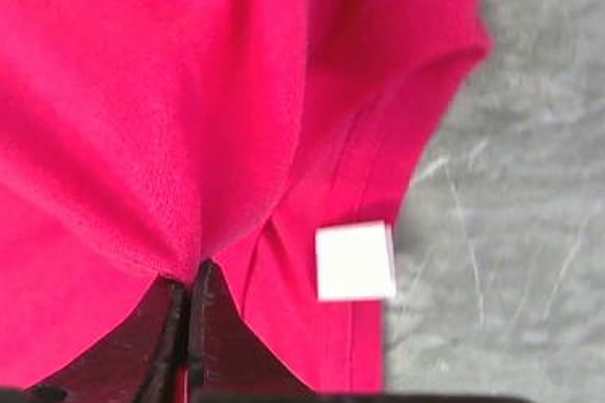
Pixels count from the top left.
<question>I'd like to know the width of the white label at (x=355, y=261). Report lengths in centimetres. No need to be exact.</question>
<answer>3 centimetres</answer>
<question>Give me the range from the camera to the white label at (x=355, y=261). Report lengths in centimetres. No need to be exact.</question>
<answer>23 centimetres</answer>
